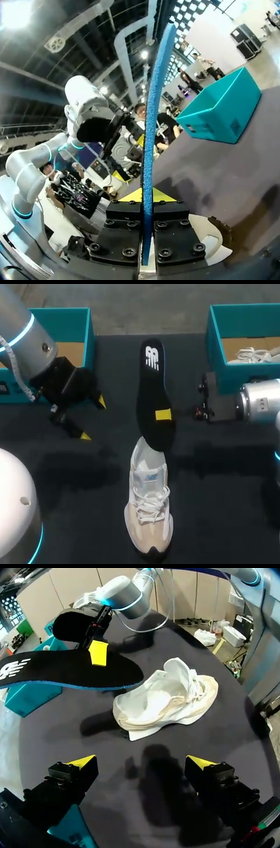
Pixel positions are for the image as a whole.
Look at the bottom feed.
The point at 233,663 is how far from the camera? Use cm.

86.0

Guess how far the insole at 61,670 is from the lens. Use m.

0.120

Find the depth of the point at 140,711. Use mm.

265

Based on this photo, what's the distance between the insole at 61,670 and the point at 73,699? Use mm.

318

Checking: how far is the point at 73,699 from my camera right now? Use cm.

40.1

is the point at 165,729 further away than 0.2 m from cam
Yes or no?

Yes

